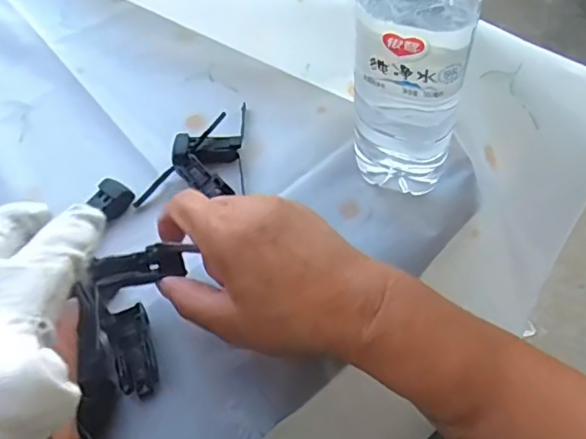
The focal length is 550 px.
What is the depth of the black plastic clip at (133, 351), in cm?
30.6
